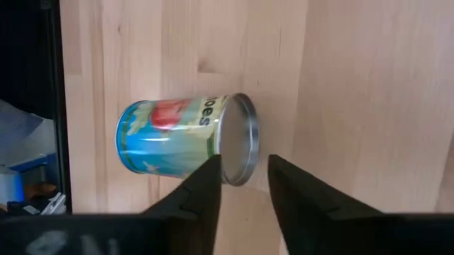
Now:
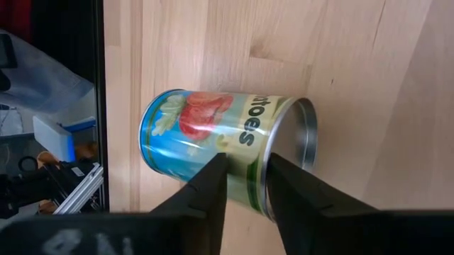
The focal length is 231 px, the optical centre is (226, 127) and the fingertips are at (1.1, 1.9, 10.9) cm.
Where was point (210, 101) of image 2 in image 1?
[174, 103]
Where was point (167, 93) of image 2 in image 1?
[135, 104]
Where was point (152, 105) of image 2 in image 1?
[125, 113]
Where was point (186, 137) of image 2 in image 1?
[158, 131]
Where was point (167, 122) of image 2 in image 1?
[141, 122]
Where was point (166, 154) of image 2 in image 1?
[142, 153]
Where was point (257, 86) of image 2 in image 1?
[206, 93]
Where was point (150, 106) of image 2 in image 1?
[123, 114]
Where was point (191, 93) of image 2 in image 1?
[157, 101]
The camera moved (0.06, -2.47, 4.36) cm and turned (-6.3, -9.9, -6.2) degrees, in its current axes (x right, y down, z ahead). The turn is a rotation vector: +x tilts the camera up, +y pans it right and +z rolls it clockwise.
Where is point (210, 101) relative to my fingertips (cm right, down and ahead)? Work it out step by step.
Match in image 1: (174, 103)
Lens distortion: small
Without the rotation = (174, 103) rotated by (6.3, 9.9, 6.2) degrees = (218, 74)
Disparity in y = 74 − 101 = -27 px
Pixels from centre = 74 − 127 = -53 px
Depth = (focal length × move down − pixels from centre × move ahead) ÷ disparity = (231 × (-2.47) − (-53) × 4.36) ÷ (-27) = (-570.57 − (-231.08)) ÷ (-27) = -339.49 ÷ (-27) = 12.6 cm
Right of the camera = (x − centre x) × depth ÷ focal length = (210 − 226) × 12.6 ÷ 231 = -0.9 cm
Down from the camera = (y − centre y) × depth ÷ focal length = (101 − 127) × 12.6 ÷ 231 = -1.4 cm
Offset = (right, down, depth) − fingertips = (-0.9, -1.4, 12.6) − (1.1, 1.9, 10.9) = (-2.0, -3.3, 1.7) cm
Between the fingers? no
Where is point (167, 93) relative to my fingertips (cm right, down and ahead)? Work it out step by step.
Match in image 1: (135, 104)
Lens distortion: small
Without the rotation = (135, 104) rotated by (6.3, 9.9, 6.2) degrees = (182, 72)
Disparity in y = 72 − 93 = -21 px
Pixels from centre = 72 − 127 = -55 px
Depth = (focal length × move down − pixels from centre × move ahead) ÷ disparity = (231 × (-2.47) − (-55) × 4.36) ÷ (-21) = (-570.57 − (-239.8)) ÷ (-21) = -330.77 ÷ (-21) = 15.8 cm
Right of the camera = (x − centre x) × depth ÷ focal length = (167 − 226) × 15.8 ÷ 231 = -4.0 cm
Down from the camera = (y − centre y) × depth ÷ focal length = (93 − 127) × 15.8 ÷ 231 = -2.3 cm
Offset = (right, down, depth) − fingertips = (-4.0, -2.3, 15.8) − (1.1, 1.9, 10.9) = (-5.1, -4.2, 4.9) cm
Between the fingers? no
